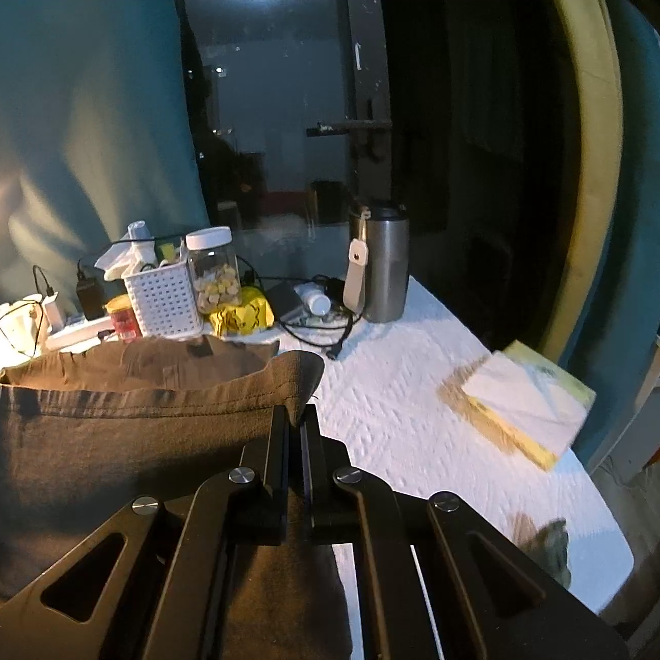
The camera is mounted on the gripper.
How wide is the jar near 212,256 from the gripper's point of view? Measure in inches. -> Probably around 2.6 inches.
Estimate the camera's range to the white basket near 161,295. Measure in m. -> I'd say 0.419 metres.
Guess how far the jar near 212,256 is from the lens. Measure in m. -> The jar near 212,256 sits about 0.412 metres away.
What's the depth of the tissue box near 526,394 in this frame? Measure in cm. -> Depth: 22.1 centimetres.
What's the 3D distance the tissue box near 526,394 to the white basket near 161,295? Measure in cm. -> Looks like 45.5 centimetres.
